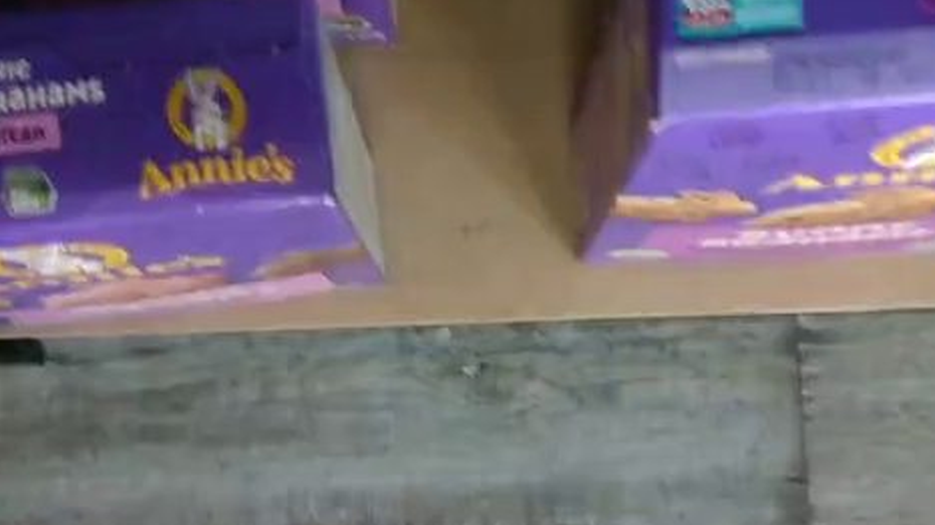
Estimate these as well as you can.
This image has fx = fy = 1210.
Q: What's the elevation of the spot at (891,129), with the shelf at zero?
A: 18.5 centimetres.
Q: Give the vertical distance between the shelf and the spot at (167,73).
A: 20.2 centimetres.
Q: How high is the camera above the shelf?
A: 44.5 centimetres.
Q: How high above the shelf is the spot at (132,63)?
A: 20.2 centimetres.
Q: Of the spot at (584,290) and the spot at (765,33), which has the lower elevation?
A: The spot at (584,290).
